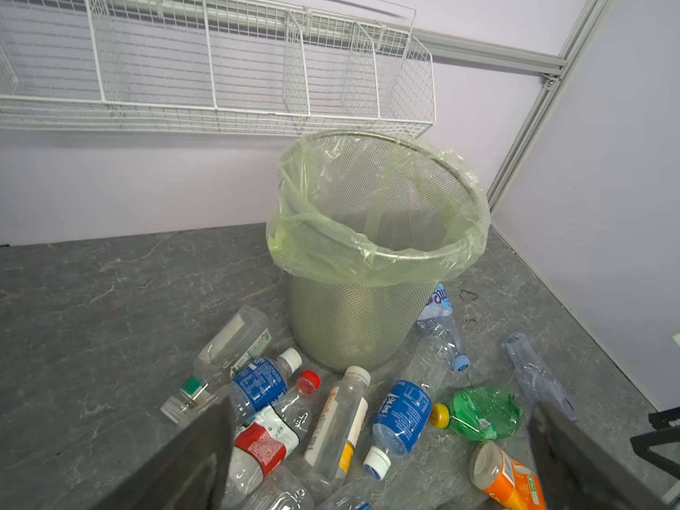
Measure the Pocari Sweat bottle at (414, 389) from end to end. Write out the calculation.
Real size ≈ 20.9 cm
Opposite edges: (372, 475), (440, 340)
Apparent size = √((440 - 372)² + (475 - 340)²) = 151 px
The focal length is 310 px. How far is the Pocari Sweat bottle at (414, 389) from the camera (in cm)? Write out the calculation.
Distance from the camera = focal length × real size / apparent size = 310 × 20.9 / 151 = 42.9 cm
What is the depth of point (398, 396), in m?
0.44
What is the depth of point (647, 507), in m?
0.06
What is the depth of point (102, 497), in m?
0.34
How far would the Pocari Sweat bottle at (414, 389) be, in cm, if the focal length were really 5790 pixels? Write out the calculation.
Distance from the camera = focal length × real size / apparent size = 5790 × 20.9 / 151 = 801.4 cm
